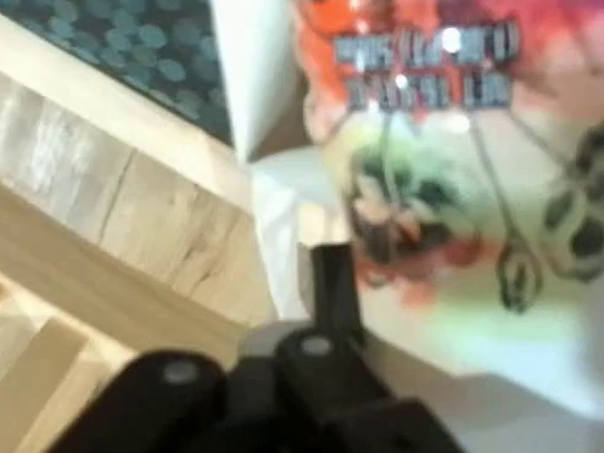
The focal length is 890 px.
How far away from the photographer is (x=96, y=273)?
1.459 ft

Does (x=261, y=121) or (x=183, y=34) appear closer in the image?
(x=261, y=121)

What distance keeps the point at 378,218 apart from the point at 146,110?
1.297ft

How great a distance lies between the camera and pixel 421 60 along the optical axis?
0.400 ft

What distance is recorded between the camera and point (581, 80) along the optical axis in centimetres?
11.9

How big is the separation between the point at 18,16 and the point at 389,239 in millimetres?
415

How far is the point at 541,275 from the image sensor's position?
0.133 meters

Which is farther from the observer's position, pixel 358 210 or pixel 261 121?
pixel 261 121

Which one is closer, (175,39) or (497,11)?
(497,11)

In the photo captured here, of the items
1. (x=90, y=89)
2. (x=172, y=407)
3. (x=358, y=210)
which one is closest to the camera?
(x=172, y=407)

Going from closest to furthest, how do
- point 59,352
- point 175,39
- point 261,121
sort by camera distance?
point 261,121 → point 59,352 → point 175,39

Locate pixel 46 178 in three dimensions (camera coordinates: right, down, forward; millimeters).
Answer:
(-318, -61, 1126)

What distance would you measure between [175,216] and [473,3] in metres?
1.000

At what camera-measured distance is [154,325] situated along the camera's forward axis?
436mm

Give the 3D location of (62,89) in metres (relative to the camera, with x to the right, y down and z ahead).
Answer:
(-0.140, -0.081, 0.527)

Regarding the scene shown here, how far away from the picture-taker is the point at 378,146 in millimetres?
131

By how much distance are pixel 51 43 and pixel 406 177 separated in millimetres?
415

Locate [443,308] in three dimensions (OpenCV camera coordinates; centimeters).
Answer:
(2.2, 1.3, 13.9)

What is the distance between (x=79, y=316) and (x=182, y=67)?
0.475 feet

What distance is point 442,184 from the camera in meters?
0.130

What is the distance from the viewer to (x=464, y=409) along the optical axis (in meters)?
0.146

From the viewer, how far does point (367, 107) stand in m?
0.129
